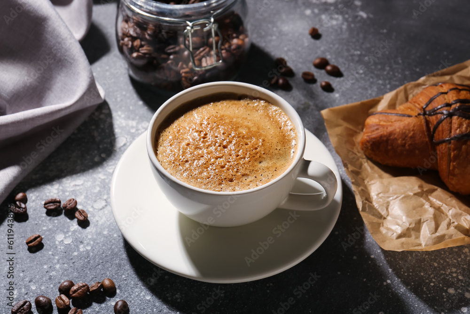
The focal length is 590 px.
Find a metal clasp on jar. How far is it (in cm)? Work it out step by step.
Pixel: (205, 28)
Edges: (198, 20), (209, 68)
Apparent size = √((209 − 198)² + (68 − 20)²) = 49 px
True size ≈ 4.0 cm
Distance from the camera = focal length × true size ÷ apparent size = 590 × 4.0 ÷ 49 = 48.2 cm
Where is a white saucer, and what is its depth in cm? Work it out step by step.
Pixel: (216, 242)
Edges: (113, 213), (325, 238)
Apparent size = √((325 − 113)² + (238 − 213)²) = 213 px
True size ≈ 14.0 cm
Distance from the camera = focal length × true size ÷ apparent size = 590 × 14.0 ÷ 213 = 38.8 cm
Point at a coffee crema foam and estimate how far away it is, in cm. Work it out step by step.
Pixel: (227, 144)
Edges: (156, 148), (296, 139)
Apparent size = √((296 − 156)² + (148 − 139)²) = 140 px
True size ≈ 9.0 cm
Distance from the camera = focal length × true size ÷ apparent size = 590 × 9.0 ÷ 140 = 37.9 cm
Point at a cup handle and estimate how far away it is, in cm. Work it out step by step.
Pixel: (316, 197)
Edges: (295, 209), (329, 168)
Apparent size = √((329 − 295)² + (209 − 168)²) = 53 px
True size ≈ 3.4 cm
Distance from the camera = focal length × true size ÷ apparent size = 590 × 3.4 ÷ 53 = 37.8 cm
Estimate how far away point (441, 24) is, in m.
0.610
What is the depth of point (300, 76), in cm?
55.9
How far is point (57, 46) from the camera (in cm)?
49.7
